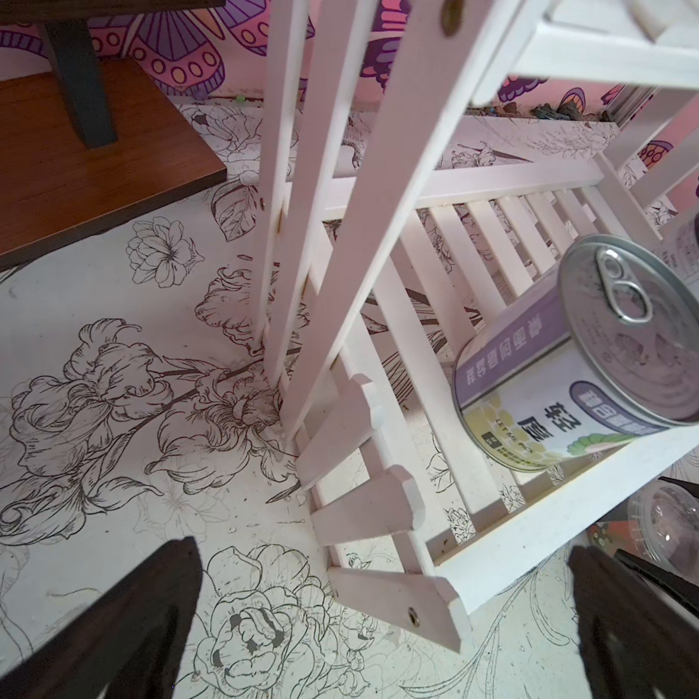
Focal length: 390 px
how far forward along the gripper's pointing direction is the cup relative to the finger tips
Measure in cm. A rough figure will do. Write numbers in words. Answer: fifteen centimetres
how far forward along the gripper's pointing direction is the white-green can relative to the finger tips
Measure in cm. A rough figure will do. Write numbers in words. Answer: five centimetres
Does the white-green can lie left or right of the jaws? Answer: right
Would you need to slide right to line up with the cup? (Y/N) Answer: Y
